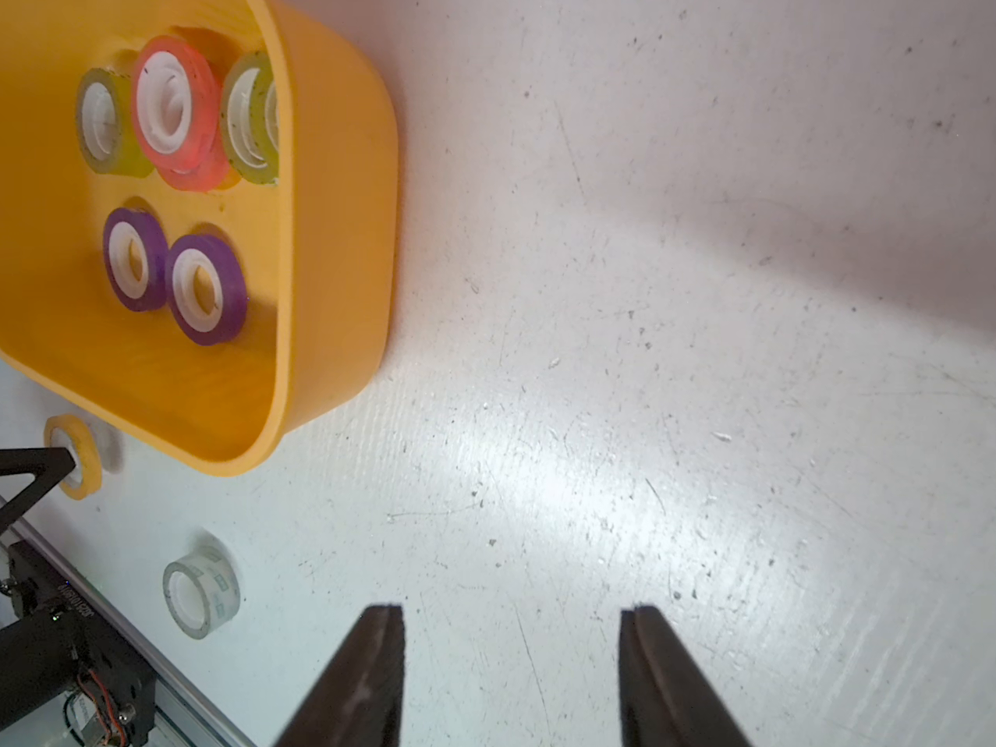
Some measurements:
From the tips of the fingers, how far is it to the purple roll located at (200,253) (centimeters)? Round it. Spell it out.

Twenty-five centimetres.

